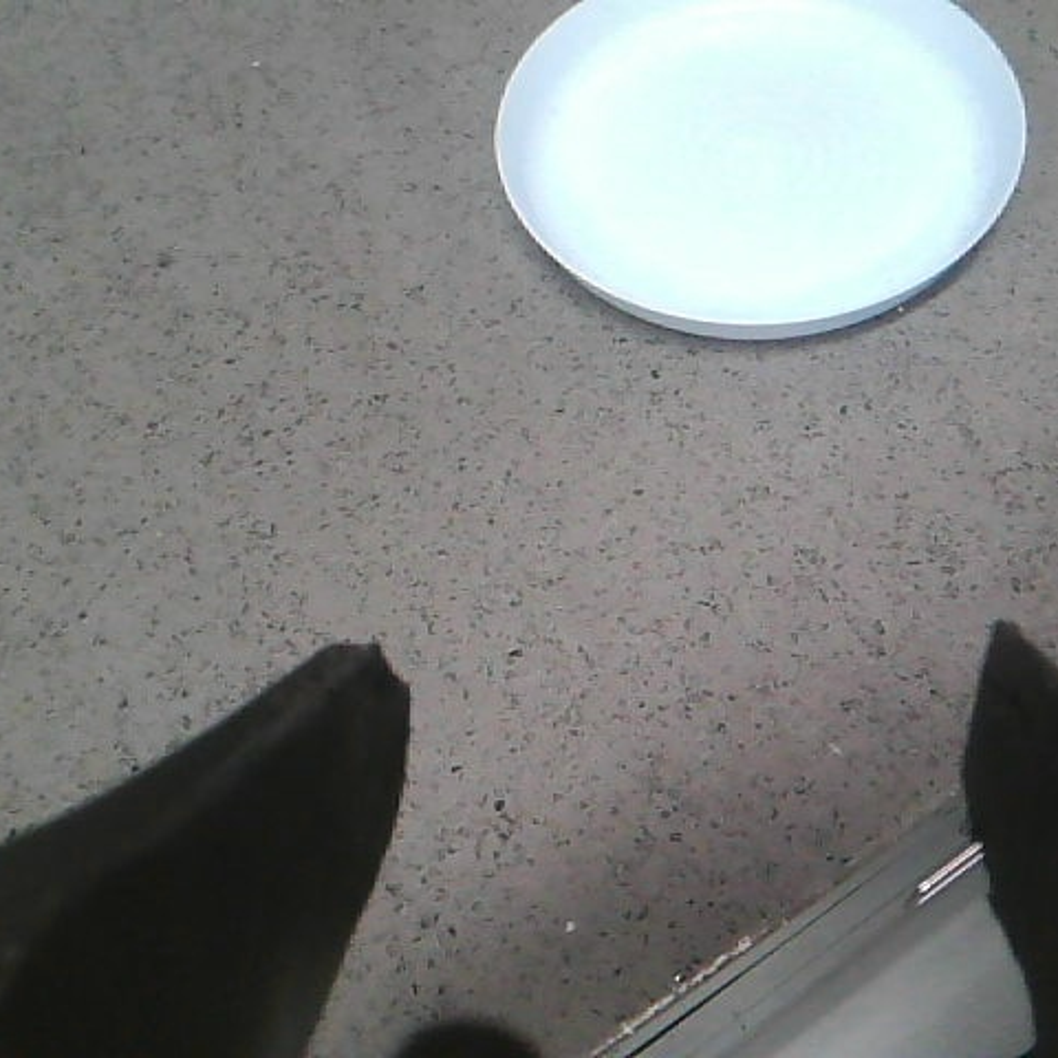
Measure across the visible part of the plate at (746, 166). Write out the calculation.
Physical span ≈ 17.7 cm
Opposite edges: (499, 169), (1019, 169)
Apparent span = 1019 − 499 = 520 px
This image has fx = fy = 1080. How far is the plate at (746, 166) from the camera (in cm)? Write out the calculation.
Depth = focal length × physical span / apparent span = 1080 × 17.7 / 520 = 36.8 cm
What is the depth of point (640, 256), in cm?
37.1
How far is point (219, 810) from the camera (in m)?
0.081
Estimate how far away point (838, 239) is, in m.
0.371
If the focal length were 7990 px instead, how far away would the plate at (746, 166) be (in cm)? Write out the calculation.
Depth = focal length × physical span / apparent span = 7990 × 17.7 / 520 = 272.0 cm
